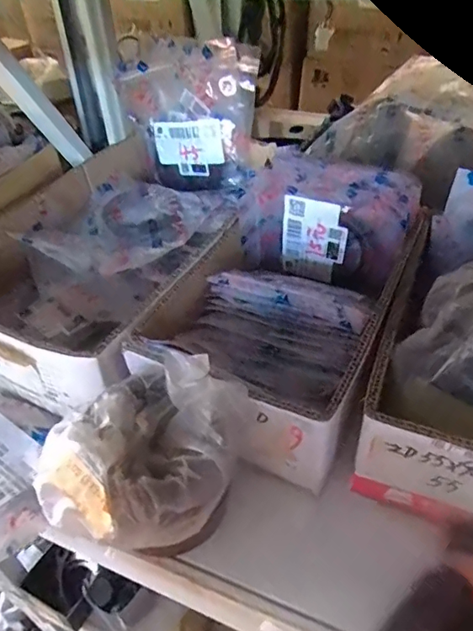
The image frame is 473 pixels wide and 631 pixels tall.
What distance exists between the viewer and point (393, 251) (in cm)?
41.4

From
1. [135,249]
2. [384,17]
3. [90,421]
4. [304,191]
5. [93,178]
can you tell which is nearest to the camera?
[90,421]

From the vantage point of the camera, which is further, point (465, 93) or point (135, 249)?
point (465, 93)

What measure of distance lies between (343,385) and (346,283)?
0.175 metres

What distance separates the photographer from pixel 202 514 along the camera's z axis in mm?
267

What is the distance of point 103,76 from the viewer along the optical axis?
522 mm

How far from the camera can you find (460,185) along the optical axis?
1.411 ft

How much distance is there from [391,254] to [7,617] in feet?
3.145

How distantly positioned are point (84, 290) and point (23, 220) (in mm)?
140

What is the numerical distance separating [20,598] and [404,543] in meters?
0.558

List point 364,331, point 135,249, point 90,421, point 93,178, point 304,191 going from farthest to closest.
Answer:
1. point 93,178
2. point 135,249
3. point 304,191
4. point 364,331
5. point 90,421

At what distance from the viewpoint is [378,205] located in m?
0.402

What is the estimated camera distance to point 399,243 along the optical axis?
408mm

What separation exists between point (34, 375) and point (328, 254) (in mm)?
269

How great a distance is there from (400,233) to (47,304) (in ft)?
0.998

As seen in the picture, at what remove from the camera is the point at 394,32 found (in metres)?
1.400

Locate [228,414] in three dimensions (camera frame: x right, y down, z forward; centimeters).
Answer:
(-0.5, 5.8, 28.6)

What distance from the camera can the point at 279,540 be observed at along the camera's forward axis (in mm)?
336

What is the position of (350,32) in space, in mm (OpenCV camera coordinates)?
(322, -801, 1373)

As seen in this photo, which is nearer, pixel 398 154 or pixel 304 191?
pixel 304 191

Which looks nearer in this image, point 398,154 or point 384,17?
point 398,154

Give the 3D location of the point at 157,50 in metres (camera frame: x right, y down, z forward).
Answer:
(-0.083, -0.279, 0.511)

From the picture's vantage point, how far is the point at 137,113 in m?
0.574
